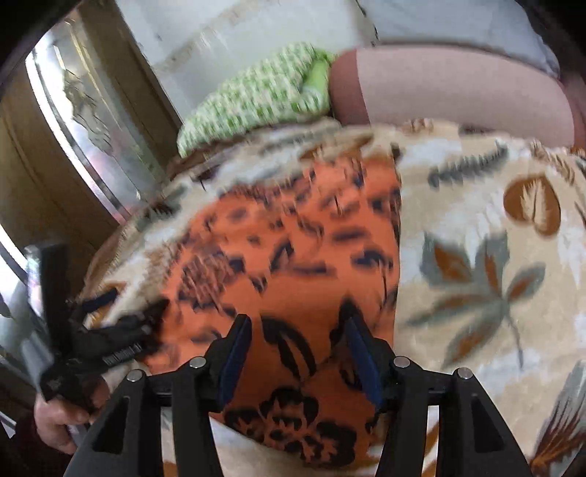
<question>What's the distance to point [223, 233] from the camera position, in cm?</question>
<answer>about 21.3 cm</answer>
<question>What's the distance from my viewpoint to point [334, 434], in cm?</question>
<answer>about 9.2 cm</answer>
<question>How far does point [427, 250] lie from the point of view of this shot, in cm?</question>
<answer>about 19.4 cm</answer>
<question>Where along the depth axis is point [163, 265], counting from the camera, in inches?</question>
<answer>about 11.4 in</answer>
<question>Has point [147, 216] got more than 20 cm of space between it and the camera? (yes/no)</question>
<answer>yes</answer>
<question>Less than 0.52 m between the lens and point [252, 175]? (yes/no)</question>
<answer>yes</answer>
